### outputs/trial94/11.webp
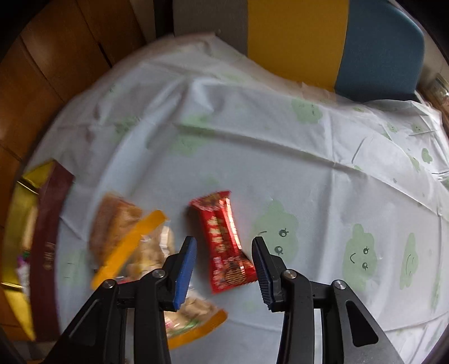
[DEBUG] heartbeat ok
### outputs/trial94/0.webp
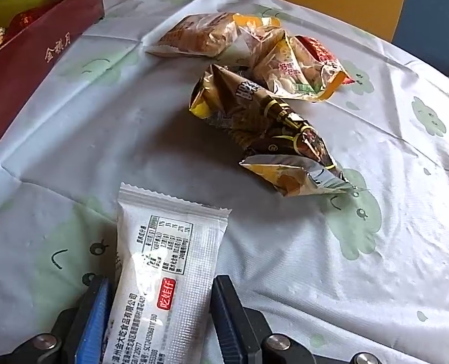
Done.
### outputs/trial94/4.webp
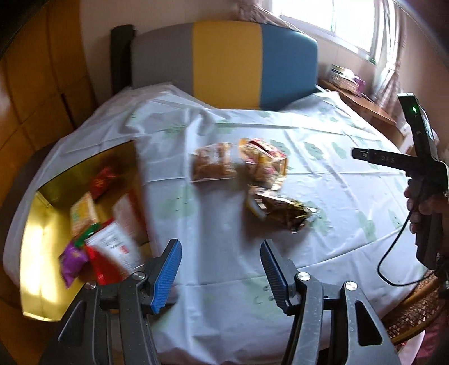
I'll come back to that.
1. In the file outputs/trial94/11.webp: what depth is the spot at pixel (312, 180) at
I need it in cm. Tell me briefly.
I'd say 15 cm.
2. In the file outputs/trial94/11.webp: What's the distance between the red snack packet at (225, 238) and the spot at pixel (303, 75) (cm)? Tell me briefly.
~71 cm
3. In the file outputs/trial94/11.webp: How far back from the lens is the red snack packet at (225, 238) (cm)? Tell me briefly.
It's roughly 12 cm from the lens.
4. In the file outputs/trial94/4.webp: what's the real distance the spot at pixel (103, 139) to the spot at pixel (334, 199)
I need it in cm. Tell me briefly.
Close to 56 cm.
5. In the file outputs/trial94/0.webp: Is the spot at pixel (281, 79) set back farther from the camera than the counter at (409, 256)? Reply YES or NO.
YES
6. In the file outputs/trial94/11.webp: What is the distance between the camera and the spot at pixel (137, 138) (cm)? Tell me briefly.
Estimated at 19 cm.
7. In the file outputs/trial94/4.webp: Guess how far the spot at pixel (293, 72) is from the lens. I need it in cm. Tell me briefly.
74 cm.
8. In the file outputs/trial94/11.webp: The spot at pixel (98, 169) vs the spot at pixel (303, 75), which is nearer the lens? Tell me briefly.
It's the spot at pixel (98, 169).
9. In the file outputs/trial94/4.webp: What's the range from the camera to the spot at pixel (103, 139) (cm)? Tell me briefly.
I'd estimate 37 cm.
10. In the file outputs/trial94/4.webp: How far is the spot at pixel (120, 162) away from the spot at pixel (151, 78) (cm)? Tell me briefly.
About 78 cm apart.
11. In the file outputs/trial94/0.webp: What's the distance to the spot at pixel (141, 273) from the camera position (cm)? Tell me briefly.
Looks like 11 cm.
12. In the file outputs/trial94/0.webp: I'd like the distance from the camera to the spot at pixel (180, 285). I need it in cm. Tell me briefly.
The depth is 11 cm.
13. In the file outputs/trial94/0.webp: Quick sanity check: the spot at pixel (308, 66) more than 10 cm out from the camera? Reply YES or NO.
YES
